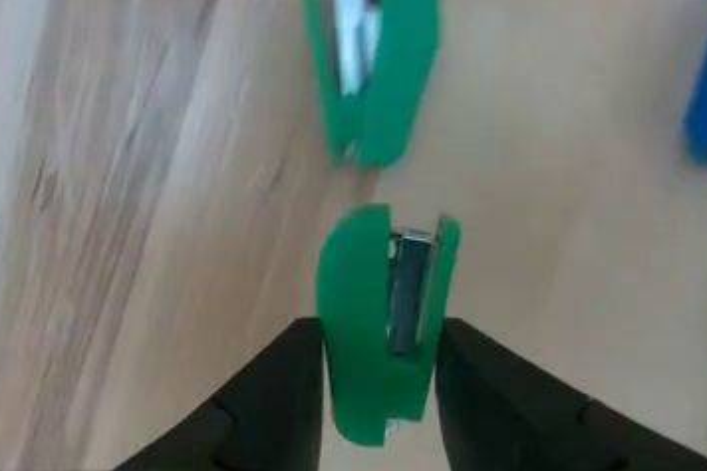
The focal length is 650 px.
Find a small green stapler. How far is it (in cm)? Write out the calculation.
Location: (384, 316)
Edge pixels: (352, 442), (393, 233)
Size in pixels = √((393 - 352)² + (442 - 233)²) = 213 px
True size ≈ 3.4 cm
Depth = focal length · true size / size in pixels = 650 · 3.4 / 213 = 10.4 cm
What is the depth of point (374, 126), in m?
0.121
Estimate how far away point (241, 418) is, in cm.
6.9
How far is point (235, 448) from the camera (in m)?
0.063
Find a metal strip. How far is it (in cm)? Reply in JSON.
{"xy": [410, 275], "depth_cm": 10.2}
